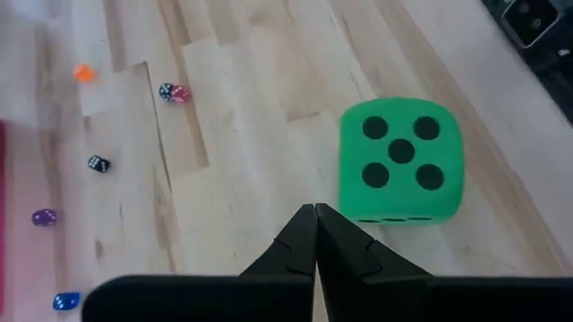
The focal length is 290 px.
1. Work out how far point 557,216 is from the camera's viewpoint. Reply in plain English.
9.1 in.
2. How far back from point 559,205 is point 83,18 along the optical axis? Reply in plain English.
5.5 in farther.
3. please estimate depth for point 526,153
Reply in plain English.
Its depth is about 9.8 in.
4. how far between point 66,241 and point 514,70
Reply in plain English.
Around 18.3 in.
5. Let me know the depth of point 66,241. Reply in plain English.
It's roughly 11.3 in from the lens.
